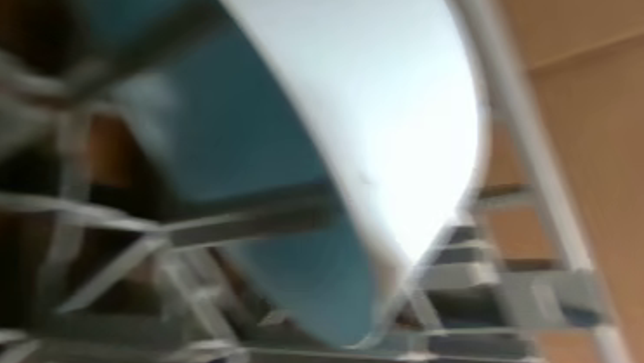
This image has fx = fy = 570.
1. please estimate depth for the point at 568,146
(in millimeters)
318 millimeters
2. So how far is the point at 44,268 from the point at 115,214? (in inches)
1.1 inches
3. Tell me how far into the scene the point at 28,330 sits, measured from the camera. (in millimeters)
159 millimeters
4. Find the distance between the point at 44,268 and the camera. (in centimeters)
16.7 centimeters
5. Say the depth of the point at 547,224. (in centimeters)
23.0 centimeters
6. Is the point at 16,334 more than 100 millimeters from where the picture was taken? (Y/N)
Y
